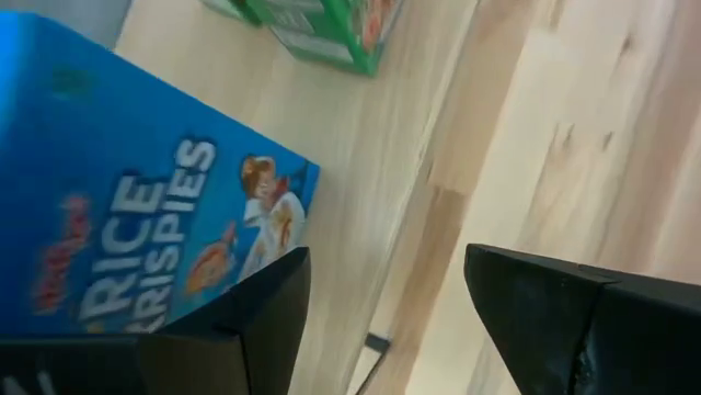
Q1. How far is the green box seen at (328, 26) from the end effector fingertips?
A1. roughly 3.4 inches

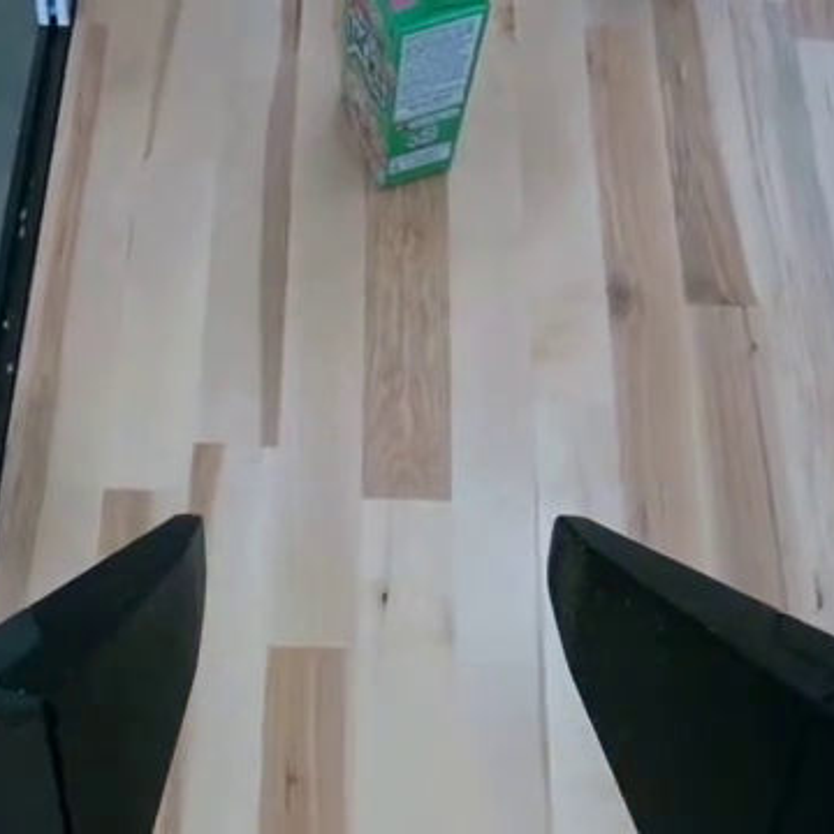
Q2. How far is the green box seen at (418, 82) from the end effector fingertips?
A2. roughly 12.1 inches

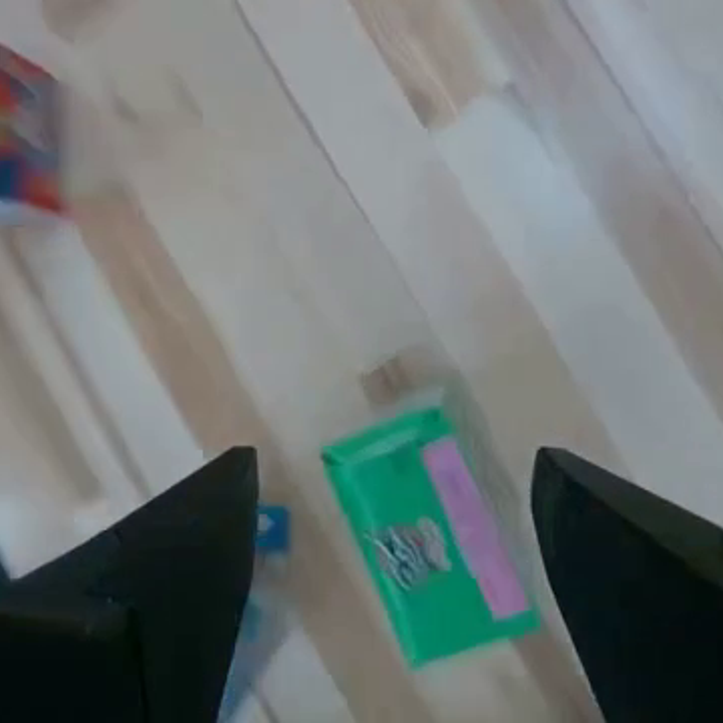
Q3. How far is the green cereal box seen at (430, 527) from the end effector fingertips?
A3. roughly 3.2 inches

